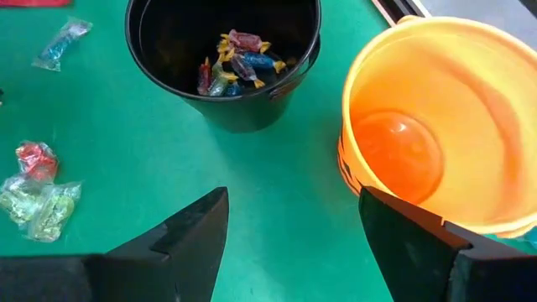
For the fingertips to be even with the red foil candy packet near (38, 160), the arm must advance 163 mm.
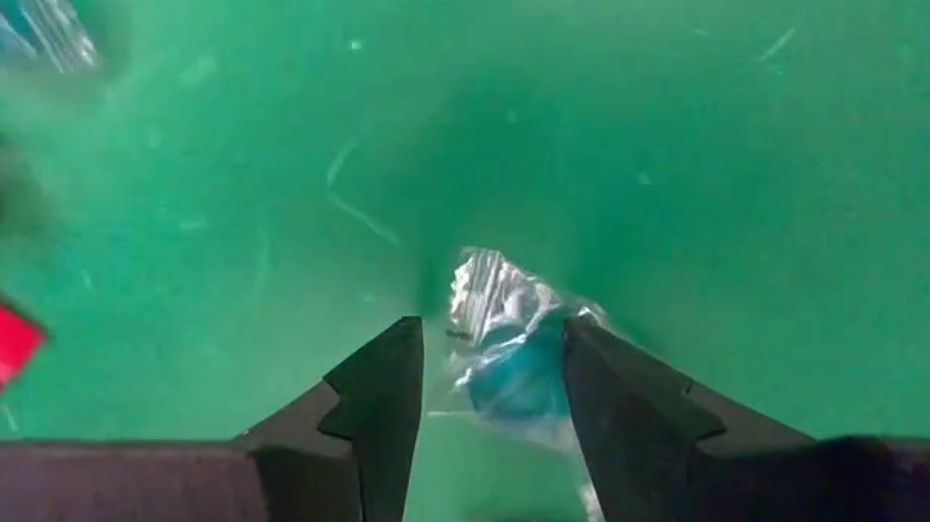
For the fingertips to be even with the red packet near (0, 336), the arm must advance 18 mm.
